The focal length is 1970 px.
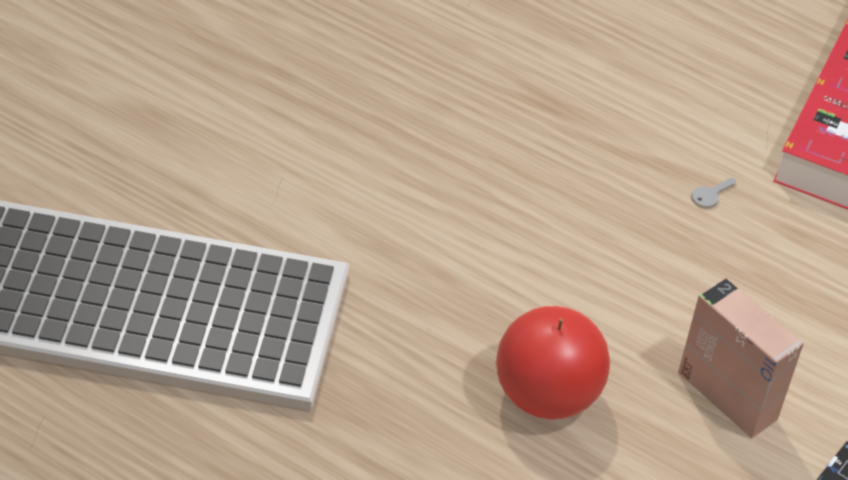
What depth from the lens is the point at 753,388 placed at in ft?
4.41

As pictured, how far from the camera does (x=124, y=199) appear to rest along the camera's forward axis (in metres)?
1.48

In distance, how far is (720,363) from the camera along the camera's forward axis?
4.463 ft

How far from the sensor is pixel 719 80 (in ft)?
5.30

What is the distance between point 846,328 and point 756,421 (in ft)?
0.44

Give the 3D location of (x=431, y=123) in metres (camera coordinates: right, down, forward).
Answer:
(0.006, -0.092, 1.559)

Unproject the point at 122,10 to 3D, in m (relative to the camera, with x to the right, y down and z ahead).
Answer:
(-0.249, -0.189, 1.622)

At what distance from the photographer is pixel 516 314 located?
1.43 meters

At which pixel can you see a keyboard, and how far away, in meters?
(166, 305), 1.395 meters

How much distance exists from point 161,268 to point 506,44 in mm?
378

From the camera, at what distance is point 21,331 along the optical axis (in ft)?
4.50

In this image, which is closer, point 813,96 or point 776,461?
point 776,461

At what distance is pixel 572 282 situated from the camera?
1458mm

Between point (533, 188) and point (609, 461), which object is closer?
point (609, 461)

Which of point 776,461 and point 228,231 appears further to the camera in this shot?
point 228,231

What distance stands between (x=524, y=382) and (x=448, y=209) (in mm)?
213

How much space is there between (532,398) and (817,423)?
0.696 feet

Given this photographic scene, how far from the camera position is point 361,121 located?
155.5 centimetres
